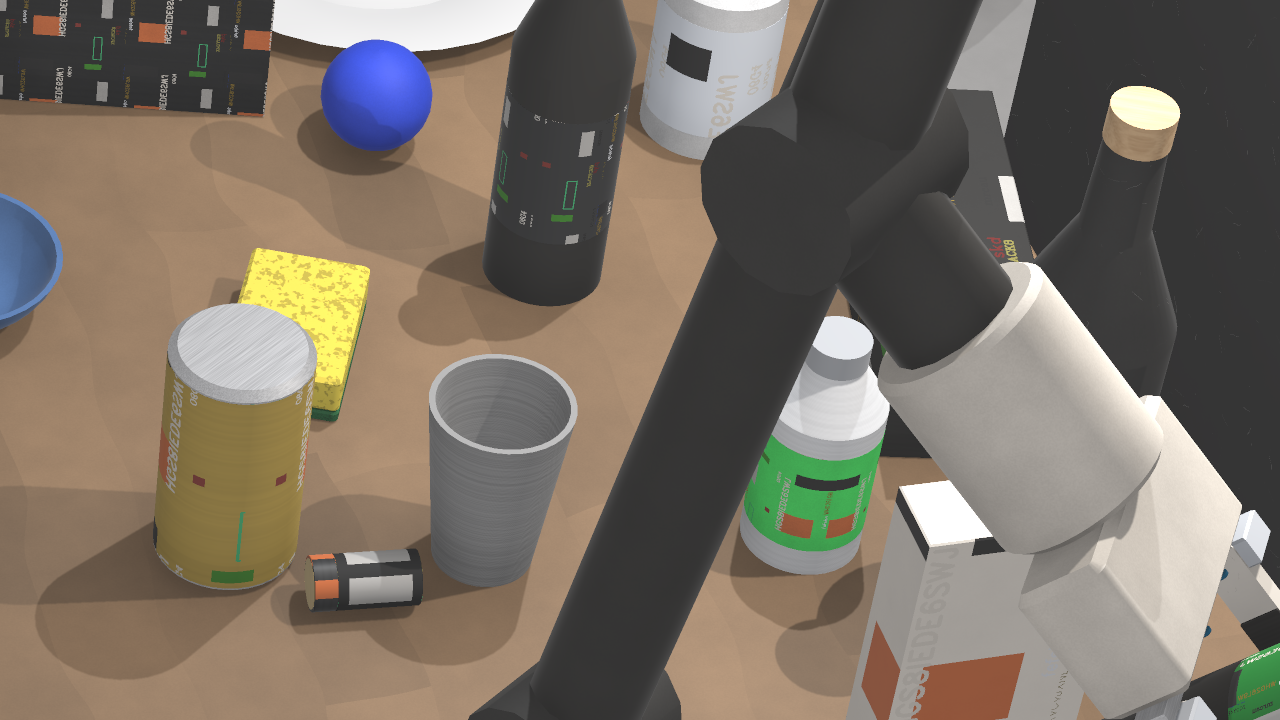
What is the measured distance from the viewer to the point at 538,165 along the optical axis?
83.71 inches

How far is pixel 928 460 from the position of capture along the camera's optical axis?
213.3 centimetres

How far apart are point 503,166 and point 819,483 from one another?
245 millimetres

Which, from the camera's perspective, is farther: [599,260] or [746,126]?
[599,260]

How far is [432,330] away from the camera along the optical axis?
7.078ft

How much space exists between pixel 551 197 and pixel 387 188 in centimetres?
13.1

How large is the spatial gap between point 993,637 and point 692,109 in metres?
0.477

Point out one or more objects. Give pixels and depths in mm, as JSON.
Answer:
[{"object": "battery", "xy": [363, 580], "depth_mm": 1988}, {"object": "cup", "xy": [494, 463], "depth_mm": 1964}]

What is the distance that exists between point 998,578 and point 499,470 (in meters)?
0.246

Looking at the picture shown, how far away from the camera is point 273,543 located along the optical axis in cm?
199.0

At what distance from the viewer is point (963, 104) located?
219.2 cm

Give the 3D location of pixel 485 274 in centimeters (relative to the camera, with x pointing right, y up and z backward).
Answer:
(-7.7, 4.3, -219.4)

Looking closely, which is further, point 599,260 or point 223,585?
point 599,260

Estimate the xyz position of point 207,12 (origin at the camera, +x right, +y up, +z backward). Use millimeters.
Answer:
(-218, 175, -2220)

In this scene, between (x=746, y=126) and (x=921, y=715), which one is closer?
(x=746, y=126)

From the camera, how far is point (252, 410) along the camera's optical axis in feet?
6.322

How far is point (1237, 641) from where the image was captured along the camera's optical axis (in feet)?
6.774

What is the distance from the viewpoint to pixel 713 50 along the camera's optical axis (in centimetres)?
224.1
